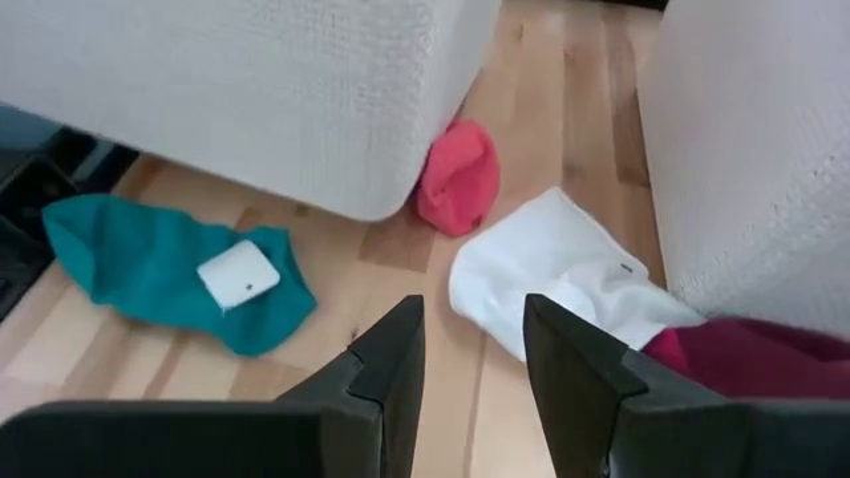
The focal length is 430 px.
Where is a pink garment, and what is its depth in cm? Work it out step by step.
Pixel: (458, 181)
Opposite edges: (443, 231), (479, 126)
Size in pixels = sqrt((479 - 443)^2 + (231 - 126)^2) = 111 px
Actual size ≈ 7.6 cm
Distance = focal length * actual size / size in pixels = 430 * 7.6 / 111 = 29.4 cm
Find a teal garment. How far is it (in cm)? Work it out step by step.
Pixel: (130, 247)
Opposite edges: (55, 251), (314, 302)
Size in pixels = sqrt((314 - 55)^2 + (302 - 251)^2) = 264 px
Actual size ≈ 15.3 cm
Distance = focal length * actual size / size in pixels = 430 * 15.3 / 264 = 24.9 cm
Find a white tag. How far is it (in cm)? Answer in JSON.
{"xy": [237, 274], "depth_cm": 25.0}
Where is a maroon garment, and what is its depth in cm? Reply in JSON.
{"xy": [751, 357], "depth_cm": 22.1}
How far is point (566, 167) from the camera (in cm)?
34.4
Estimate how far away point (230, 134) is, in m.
0.226
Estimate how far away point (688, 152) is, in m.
0.274
